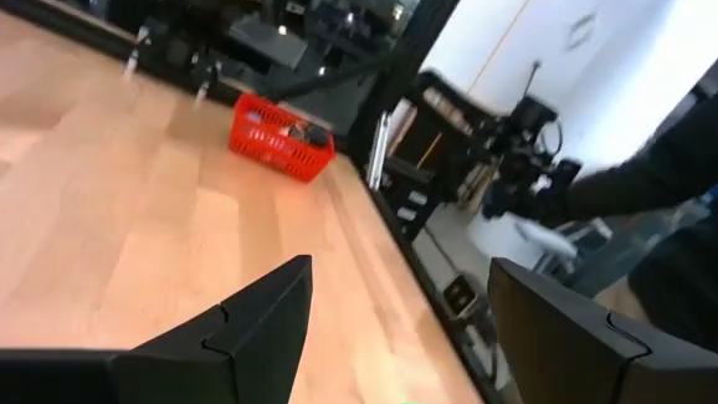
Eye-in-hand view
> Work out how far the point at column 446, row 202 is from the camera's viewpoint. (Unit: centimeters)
100.0 cm
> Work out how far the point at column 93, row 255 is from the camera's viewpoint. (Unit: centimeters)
29.3 cm
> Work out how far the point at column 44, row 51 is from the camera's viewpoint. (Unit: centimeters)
52.5 cm
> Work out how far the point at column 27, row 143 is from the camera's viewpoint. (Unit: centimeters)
35.8 cm
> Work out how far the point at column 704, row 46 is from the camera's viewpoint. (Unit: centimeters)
284.2 cm
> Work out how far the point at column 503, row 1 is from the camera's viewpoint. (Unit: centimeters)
306.6 cm
